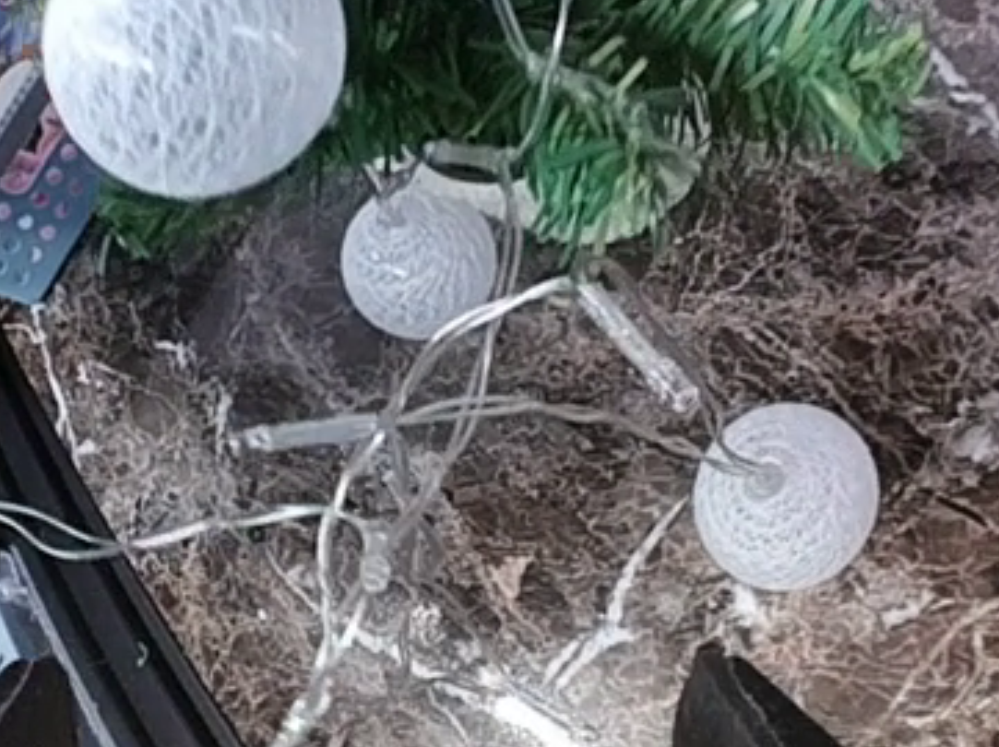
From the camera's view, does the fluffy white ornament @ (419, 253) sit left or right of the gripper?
right
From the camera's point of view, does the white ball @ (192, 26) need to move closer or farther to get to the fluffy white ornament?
farther
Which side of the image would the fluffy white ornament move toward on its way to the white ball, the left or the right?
left
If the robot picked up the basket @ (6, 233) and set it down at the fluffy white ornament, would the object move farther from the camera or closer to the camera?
closer
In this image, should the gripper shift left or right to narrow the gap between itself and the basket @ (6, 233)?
left
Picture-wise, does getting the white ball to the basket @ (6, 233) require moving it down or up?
down
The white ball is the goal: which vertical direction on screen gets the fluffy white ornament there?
up
